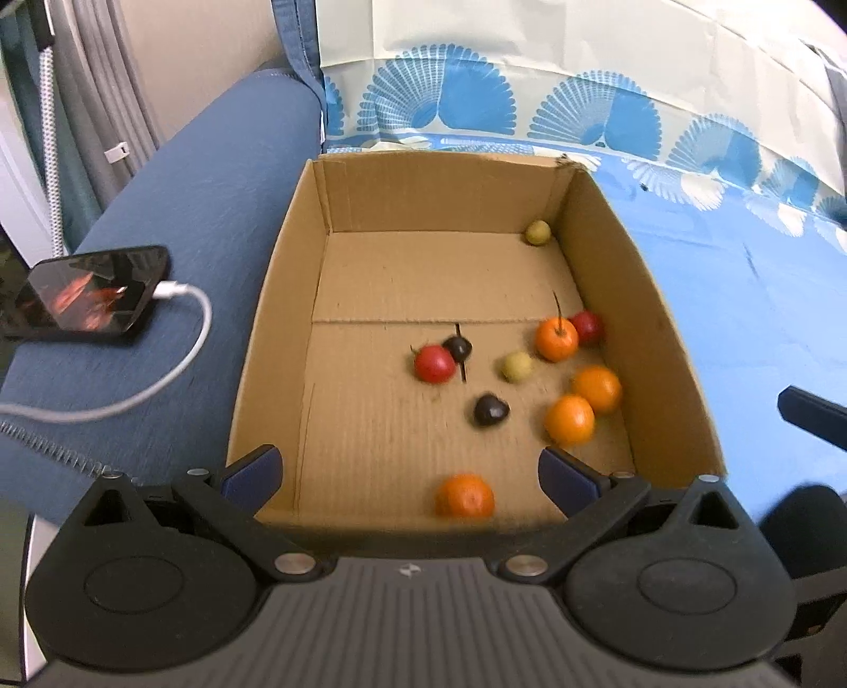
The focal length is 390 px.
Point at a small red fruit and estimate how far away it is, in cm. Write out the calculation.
Position in the image: (433, 361)
Opposite edges: (414, 364), (456, 364)
Size in the image = 456 - 414 = 42 px
Real size ≈ 3.3 cm
Distance from the camera = focal length · real size / size in the image = 390 · 3.3 / 42 = 30.6 cm
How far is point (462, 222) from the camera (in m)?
0.417
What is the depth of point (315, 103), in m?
0.506
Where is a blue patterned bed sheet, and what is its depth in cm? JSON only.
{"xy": [742, 247], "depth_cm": 46.7}
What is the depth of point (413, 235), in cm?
42.4
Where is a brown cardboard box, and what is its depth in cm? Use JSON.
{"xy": [392, 249], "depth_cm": 41.1}
